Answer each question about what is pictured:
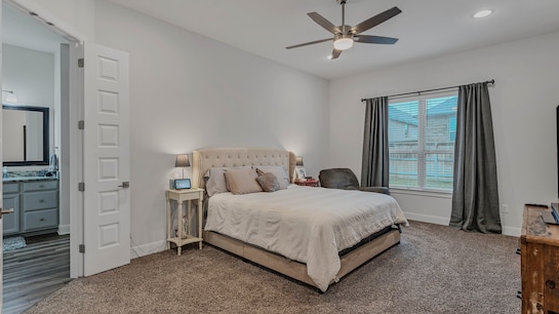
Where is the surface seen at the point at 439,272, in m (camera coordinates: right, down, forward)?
(1.67, 1.21, 3.12)

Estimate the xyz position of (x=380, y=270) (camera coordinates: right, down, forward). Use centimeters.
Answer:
(106, 121, 313)

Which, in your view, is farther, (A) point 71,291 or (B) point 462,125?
(B) point 462,125

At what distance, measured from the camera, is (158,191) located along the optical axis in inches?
140

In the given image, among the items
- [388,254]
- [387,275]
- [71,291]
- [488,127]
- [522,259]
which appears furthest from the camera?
[488,127]

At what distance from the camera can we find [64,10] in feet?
8.38

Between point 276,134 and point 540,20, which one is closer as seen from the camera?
point 540,20

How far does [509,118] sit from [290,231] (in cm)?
394

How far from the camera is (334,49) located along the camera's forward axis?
3.22 meters

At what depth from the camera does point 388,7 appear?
3.30 metres

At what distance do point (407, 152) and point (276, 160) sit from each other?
8.29 feet

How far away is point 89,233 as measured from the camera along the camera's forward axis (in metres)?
2.80

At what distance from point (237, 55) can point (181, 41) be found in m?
1.01

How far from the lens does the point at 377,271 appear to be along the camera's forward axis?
10.2 feet

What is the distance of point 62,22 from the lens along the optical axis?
2.50 meters

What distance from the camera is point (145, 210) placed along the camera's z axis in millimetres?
3425

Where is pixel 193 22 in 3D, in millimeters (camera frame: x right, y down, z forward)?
(-1111, -1730, 3613)

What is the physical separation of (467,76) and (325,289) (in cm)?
425

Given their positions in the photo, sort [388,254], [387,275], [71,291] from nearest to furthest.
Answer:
[71,291] → [387,275] → [388,254]

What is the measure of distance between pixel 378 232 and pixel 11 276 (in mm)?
3968

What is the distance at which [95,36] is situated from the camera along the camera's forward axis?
3.02 m

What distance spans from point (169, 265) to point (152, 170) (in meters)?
1.15
